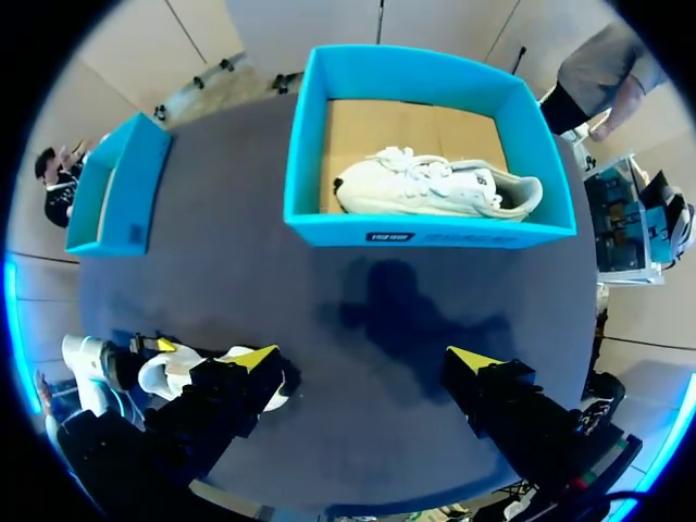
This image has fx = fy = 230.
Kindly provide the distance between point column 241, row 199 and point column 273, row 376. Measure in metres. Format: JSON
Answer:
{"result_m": 0.347}
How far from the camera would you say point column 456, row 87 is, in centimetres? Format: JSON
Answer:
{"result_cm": 29.8}
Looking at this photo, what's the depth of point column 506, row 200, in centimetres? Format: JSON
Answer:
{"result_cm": 29.8}
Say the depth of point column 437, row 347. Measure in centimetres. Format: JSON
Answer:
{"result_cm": 33.6}
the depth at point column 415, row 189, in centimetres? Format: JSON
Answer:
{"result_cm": 26.2}
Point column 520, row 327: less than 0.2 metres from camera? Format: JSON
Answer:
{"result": false}
